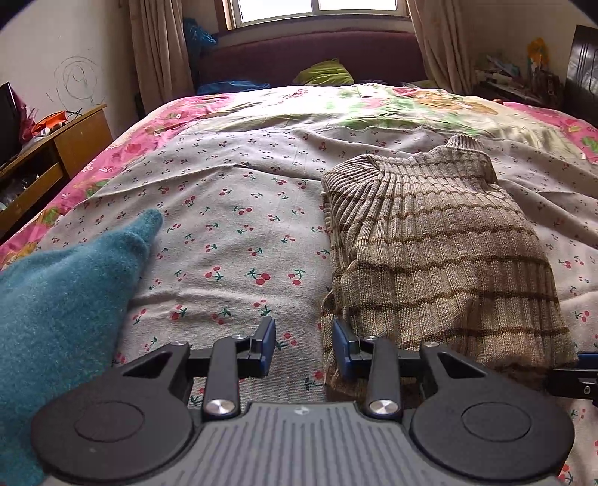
[INFO] the surface at (269, 102)/the surface at (321, 210) closer to camera: the surface at (321, 210)
[INFO] the surface at (388, 211)/the surface at (450, 276) closer to camera: the surface at (450, 276)
[INFO] the surface at (107, 203)/the surface at (397, 274) closer to camera: the surface at (397, 274)
[INFO] the surface at (487, 91) camera depth: 1.15 meters
